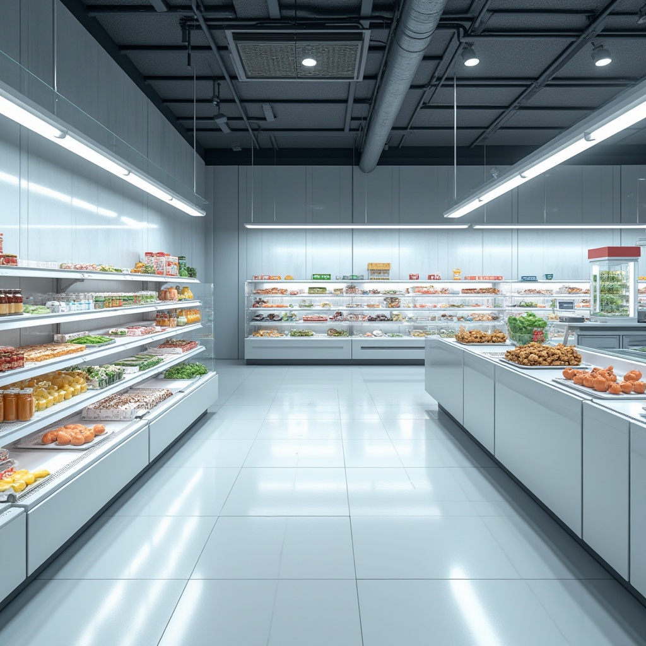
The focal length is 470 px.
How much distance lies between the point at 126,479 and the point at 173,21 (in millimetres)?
5159

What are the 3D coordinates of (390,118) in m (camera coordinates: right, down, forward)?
(1.03, -3.09, 7.14)

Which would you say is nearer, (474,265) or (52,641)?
(52,641)

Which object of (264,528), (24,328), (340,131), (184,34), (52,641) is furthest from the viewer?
(340,131)

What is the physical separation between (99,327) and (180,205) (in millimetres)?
1860

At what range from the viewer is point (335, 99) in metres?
7.84

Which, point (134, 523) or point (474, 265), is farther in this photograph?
point (474, 265)

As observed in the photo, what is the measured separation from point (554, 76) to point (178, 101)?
5868mm

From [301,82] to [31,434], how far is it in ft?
20.1

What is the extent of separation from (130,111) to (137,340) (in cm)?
352

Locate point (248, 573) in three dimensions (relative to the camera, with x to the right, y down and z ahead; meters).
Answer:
(-0.42, 1.40, 2.64)

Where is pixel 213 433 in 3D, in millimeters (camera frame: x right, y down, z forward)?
(-1256, 1264, 5406)

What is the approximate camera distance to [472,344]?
18.5ft

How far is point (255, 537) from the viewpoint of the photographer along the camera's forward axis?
3.05m

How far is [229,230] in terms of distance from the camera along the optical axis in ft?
36.5

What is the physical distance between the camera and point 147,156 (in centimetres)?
696

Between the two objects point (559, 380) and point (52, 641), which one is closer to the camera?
point (52, 641)

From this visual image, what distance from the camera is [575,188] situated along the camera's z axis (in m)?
10.9

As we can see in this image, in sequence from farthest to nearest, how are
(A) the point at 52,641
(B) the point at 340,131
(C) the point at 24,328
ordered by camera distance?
(B) the point at 340,131, (C) the point at 24,328, (A) the point at 52,641

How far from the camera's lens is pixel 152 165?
475 cm

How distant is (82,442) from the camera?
3352 mm

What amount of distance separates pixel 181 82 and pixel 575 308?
8.99 m

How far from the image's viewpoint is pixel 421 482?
13.0 ft
